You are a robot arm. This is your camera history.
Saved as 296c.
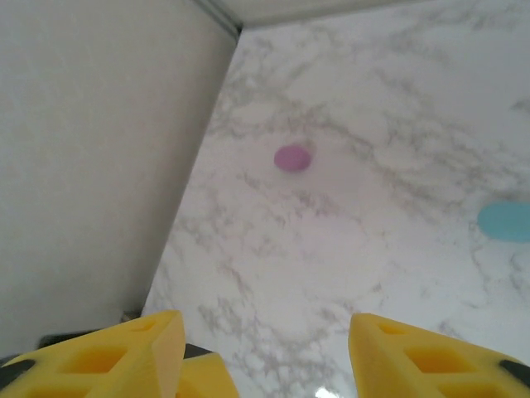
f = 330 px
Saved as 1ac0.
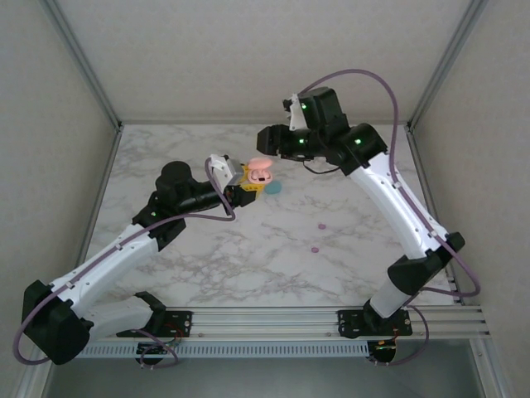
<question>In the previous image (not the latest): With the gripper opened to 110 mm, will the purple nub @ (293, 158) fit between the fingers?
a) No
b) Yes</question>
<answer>b) Yes</answer>
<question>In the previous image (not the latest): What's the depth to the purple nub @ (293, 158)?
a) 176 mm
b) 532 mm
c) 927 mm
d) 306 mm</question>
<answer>b) 532 mm</answer>
